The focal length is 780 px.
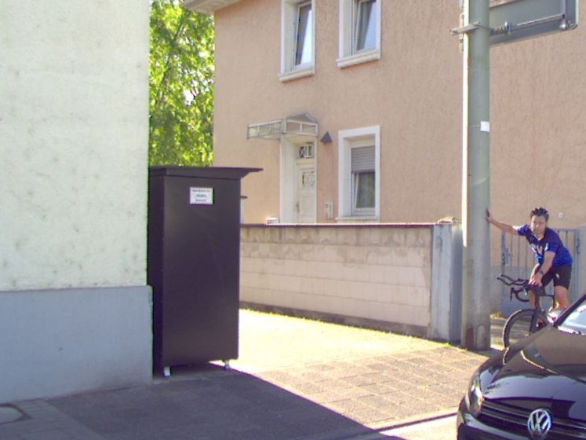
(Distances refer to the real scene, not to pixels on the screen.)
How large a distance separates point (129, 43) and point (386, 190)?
922cm

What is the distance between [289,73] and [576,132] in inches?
313

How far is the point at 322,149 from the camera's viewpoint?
17.5 metres

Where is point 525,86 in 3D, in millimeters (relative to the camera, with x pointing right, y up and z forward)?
(3944, 2162, 13030)

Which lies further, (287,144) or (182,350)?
(287,144)

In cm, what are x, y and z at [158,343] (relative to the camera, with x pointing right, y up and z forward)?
(-128, -114, 750)

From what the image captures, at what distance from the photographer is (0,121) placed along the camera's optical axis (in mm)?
6579

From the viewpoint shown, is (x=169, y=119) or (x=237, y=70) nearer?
(x=237, y=70)

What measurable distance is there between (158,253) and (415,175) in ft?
27.5

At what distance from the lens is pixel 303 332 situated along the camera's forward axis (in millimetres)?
10296

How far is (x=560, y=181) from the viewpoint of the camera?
12.5 metres

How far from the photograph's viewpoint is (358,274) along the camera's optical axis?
36.9 ft

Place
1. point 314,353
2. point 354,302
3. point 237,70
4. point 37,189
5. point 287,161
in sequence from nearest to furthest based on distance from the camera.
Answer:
1. point 37,189
2. point 314,353
3. point 354,302
4. point 287,161
5. point 237,70

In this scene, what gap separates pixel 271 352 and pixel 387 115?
318 inches

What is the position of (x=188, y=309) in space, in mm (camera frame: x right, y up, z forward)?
(-1006, -827, 7587)

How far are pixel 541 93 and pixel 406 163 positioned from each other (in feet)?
10.8

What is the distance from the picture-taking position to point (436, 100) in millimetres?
14652

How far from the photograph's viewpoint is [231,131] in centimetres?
2053

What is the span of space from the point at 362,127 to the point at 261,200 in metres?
4.01

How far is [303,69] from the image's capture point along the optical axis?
58.7ft

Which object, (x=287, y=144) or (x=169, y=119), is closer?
(x=287, y=144)

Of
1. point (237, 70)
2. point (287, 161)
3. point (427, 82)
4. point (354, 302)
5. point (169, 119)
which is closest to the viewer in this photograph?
point (354, 302)

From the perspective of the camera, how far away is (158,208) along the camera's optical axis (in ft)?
25.1
